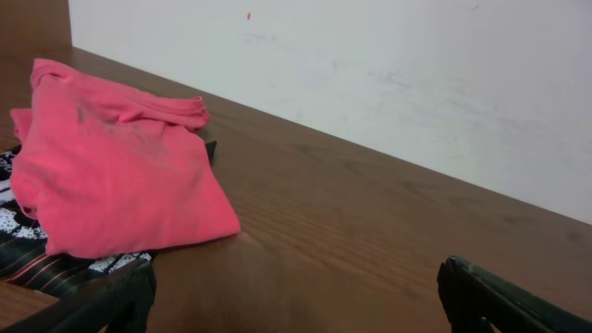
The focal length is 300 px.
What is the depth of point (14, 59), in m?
0.497
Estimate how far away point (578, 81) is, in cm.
49.6
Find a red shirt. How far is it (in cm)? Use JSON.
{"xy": [112, 176], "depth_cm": 24.1}
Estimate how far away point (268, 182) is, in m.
0.419
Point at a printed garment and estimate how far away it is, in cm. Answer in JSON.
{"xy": [28, 244], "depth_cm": 21.8}
